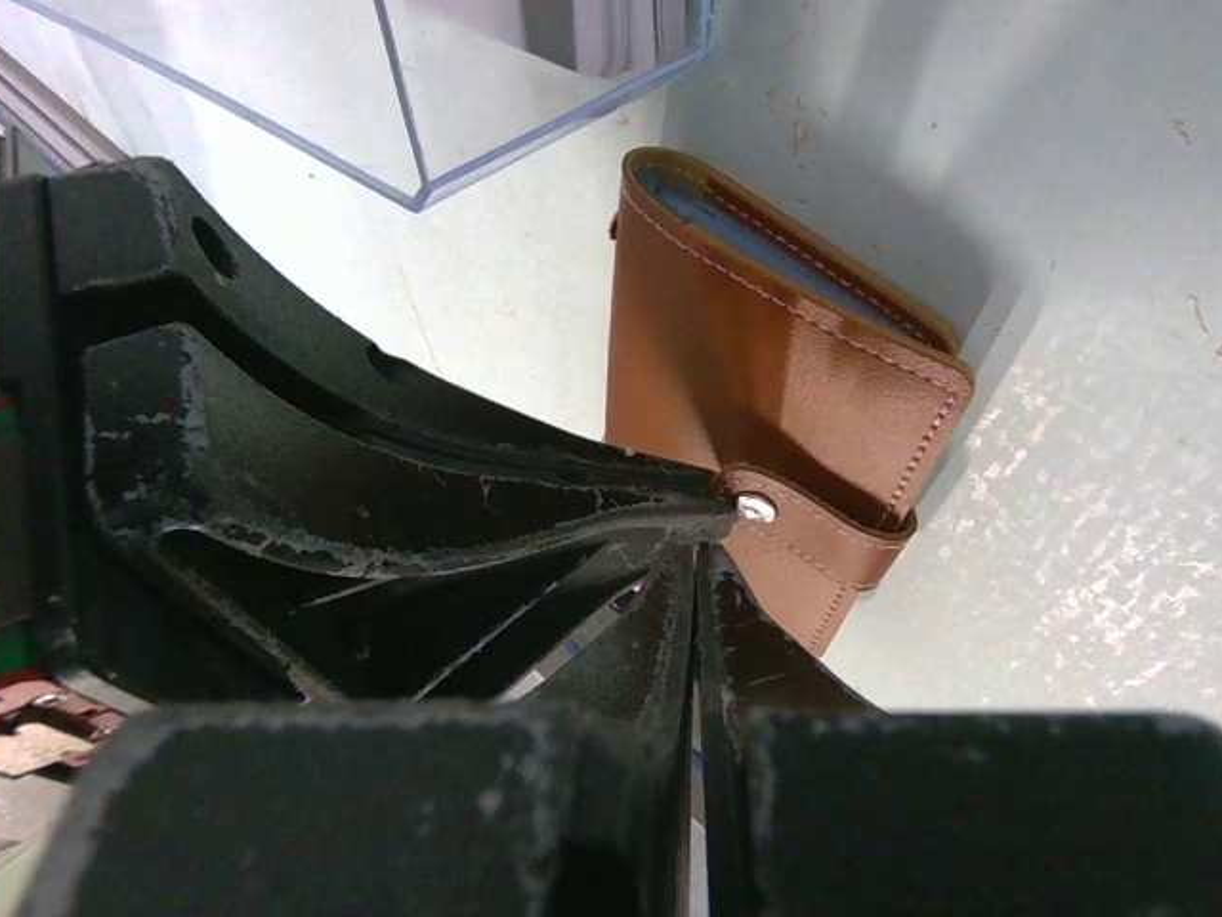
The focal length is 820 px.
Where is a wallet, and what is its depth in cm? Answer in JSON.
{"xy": [791, 381], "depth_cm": 15.5}
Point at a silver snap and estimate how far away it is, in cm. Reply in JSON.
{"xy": [757, 511], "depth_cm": 17.4}
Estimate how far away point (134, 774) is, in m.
0.033
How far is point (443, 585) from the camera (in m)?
0.137
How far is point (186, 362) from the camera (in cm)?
7.9
